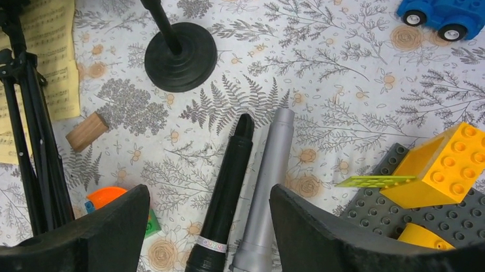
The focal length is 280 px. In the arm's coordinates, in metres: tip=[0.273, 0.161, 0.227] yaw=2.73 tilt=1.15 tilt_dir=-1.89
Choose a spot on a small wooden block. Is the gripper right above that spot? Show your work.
Small wooden block: at (87, 131)
Going straight down, the gripper lands at: (246, 214)
Gap right in the picture ≈ -0.227 m
Gap up in the picture ≈ 0.121 m
Picture right, in the arm's axes = (cos(yaw), sin(yaw)) = (cos(2.73), sin(2.73)) = (-0.916, 0.400)
Picture up, in the arm's axes = (-sin(yaw), cos(yaw)) = (-0.400, -0.916)
Move = gap right × picture right + gap up × picture up = -0.227 × (-0.916, 0.400) + 0.121 × (-0.400, -0.916) = (0.160, -0.202) m
Target = tip + move = (0.273, 0.161) + (0.160, -0.202) = (0.433, -0.041) m
Distance to move = √(0.160² + (-0.202)²) = 0.258 m
Lined up (within 0.02 m)? 0.258 ≥ 0.02, so no
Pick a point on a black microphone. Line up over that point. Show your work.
Black microphone: at (225, 199)
Going straight down, the gripper lands at: (246, 214)
Gap right in the picture ≈ -0.022 m
Gap up in the picture ≈ 0.016 m
Picture right, in the arm's axes = (cos(yaw), sin(yaw)) = (cos(2.73), sin(2.73)) = (-0.916, 0.400)
Picture up, in the arm's axes = (-sin(yaw), cos(yaw)) = (-0.400, -0.916)
Move = gap right × picture right + gap up × picture up = -0.022 × (-0.916, 0.400) + 0.016 × (-0.400, -0.916) = (0.014, -0.023) m
Target = tip + move = (0.273, 0.161) + (0.014, -0.023) = (0.287, 0.138) m
Distance to move = √(0.014² + (-0.023)²) = 0.027 m
Lined up to begin with (within 0.02 m)? 0.027 ≥ 0.02, so no
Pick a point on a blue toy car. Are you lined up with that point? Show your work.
Blue toy car: at (437, 12)
Going straight down, the gripper lands at: (246, 214)
Gap right in the picture ≈ 0.247 m
Gap up in the picture ≈ 0.241 m
Picture right, in the arm's axes = (cos(yaw), sin(yaw)) = (cos(2.73), sin(2.73)) = (-0.916, 0.400)
Picture up, in the arm's axes = (-sin(yaw), cos(yaw)) = (-0.400, -0.916)
Move = gap right × picture right + gap up × picture up = 0.247 × (-0.916, 0.400) + 0.241 × (-0.400, -0.916) = (-0.323, -0.122) m
Target = tip + move = (0.273, 0.161) + (-0.323, -0.122) = (-0.050, 0.039) m
Distance to move = √((-0.323)² + (-0.122)²) = 0.345 m
Lined up (within 0.02 m)? 0.345 ≥ 0.02, so no
